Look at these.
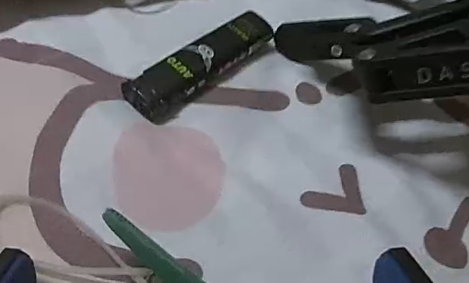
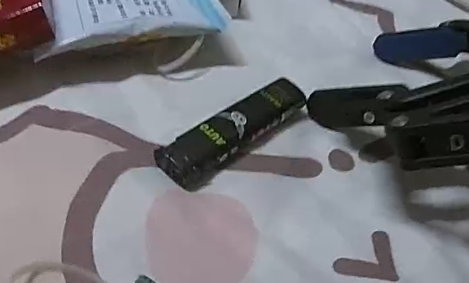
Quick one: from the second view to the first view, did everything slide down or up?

up

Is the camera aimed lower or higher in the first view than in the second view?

lower

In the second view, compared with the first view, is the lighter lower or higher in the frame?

lower

